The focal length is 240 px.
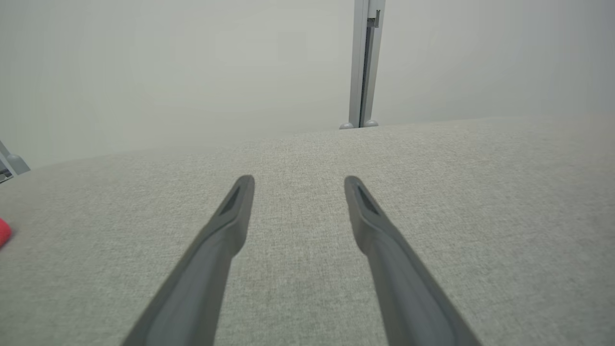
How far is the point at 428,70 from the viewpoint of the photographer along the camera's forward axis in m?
0.590

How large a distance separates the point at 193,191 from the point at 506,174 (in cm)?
30.8

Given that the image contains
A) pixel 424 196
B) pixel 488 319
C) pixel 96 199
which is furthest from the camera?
pixel 96 199

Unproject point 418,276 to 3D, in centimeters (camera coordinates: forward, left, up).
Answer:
(6.1, -2.9, -2.9)

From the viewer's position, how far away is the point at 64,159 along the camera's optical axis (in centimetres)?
65.1

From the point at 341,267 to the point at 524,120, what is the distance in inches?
15.28

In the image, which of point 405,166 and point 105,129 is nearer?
point 405,166

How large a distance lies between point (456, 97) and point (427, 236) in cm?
60.7

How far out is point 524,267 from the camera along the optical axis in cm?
14.5

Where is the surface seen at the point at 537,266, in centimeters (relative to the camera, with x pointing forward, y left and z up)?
(14.5, -14.8, -6.6)

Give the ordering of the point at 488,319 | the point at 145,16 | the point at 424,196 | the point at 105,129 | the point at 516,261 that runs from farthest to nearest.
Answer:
the point at 105,129
the point at 145,16
the point at 424,196
the point at 516,261
the point at 488,319

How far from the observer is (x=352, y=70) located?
57.5 centimetres

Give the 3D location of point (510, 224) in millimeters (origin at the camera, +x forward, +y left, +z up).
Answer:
(173, -153, -45)

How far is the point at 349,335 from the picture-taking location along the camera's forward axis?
0.123 meters

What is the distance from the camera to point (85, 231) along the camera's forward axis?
0.650 ft

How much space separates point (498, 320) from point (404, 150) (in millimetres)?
185

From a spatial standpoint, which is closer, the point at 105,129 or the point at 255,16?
the point at 255,16

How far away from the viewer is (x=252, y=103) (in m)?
0.598

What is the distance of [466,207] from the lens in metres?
0.192

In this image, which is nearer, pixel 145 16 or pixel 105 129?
pixel 145 16

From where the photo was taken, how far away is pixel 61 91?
0.547 meters

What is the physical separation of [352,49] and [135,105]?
1.815 feet

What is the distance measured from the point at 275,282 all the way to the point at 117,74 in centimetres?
64.4
